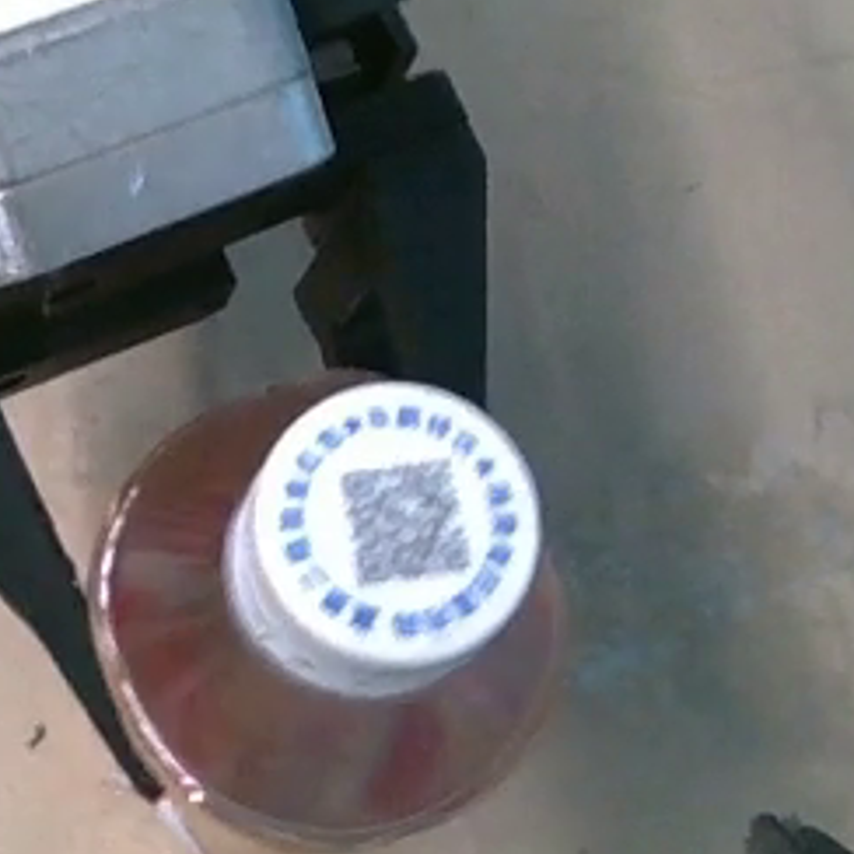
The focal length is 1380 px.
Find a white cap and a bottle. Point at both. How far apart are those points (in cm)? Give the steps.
White cap: at (390, 526), depth ~ 13.6 cm
Bottle: at (327, 596), depth ~ 13.4 cm
Offset in the image plane ~ 0.9 cm
Depth offset = 13.6 - 13.4 = 0.2 cm
Distance = sqrt(offset in the image plane**2 + depth offset**2) = sqrt(0.9**2 + 0.2**2) = 0.9 cm
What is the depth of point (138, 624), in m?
0.176
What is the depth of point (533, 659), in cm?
18.2
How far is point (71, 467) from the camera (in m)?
0.332
